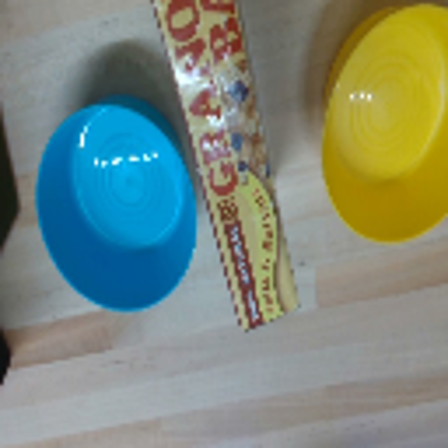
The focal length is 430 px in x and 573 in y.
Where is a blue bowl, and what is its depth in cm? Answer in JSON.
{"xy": [113, 204], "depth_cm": 36.9}
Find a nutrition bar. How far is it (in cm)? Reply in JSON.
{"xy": [229, 159], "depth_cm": 22.5}
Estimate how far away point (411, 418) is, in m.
0.460
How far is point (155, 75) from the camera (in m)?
0.335
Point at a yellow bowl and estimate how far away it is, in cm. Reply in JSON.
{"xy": [390, 113], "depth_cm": 34.6}
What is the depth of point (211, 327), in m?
0.418
